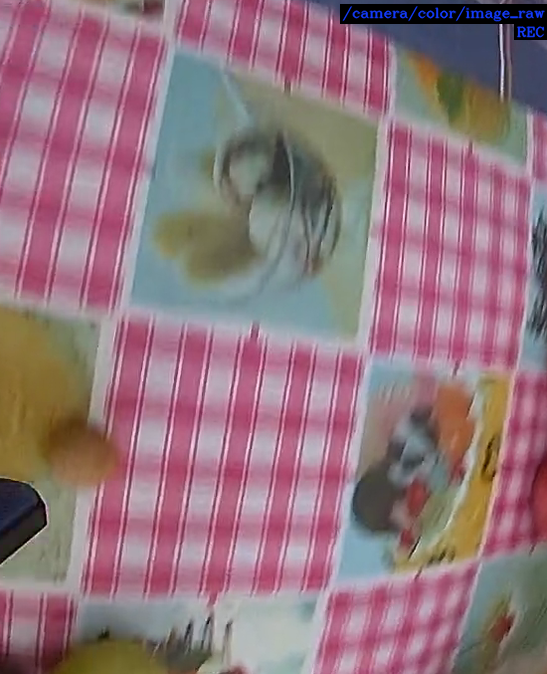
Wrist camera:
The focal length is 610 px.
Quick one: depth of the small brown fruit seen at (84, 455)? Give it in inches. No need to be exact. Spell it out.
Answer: Nine inches.
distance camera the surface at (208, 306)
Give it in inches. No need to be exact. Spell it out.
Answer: Ten inches.
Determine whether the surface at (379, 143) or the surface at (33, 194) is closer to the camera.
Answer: The surface at (33, 194).
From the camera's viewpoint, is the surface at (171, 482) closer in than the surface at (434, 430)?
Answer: Yes.
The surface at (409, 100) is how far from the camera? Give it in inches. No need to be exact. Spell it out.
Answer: Twelve inches.
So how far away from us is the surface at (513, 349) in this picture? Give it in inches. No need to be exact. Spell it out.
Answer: Fourteen inches.
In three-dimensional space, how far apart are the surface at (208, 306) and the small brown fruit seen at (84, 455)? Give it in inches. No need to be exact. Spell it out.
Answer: Three inches.
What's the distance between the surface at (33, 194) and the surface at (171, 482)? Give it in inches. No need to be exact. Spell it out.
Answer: Five inches.
